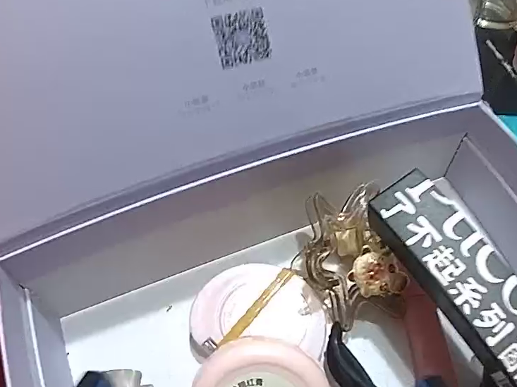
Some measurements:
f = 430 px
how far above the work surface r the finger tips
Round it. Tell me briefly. To bring its tips level with the work surface, the hand must descend 4 cm.
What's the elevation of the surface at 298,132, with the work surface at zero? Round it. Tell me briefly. Measured up from the work surface, the surface at 298,132 is at 6 cm.
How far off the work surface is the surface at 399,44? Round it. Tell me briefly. Relative to the work surface, the height of the surface at 399,44 is 8 cm.
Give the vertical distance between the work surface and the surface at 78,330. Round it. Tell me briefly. Measured up from the work surface, the surface at 78,330 is at 0 cm.
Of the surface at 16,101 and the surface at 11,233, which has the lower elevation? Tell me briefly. The one that's lower is the surface at 11,233.
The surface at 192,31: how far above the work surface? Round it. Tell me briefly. The surface at 192,31 is 10 cm above the work surface.
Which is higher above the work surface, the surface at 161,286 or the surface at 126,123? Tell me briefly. The one that's higher is the surface at 126,123.
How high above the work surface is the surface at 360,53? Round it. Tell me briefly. The surface at 360,53 is 8 cm above the work surface.
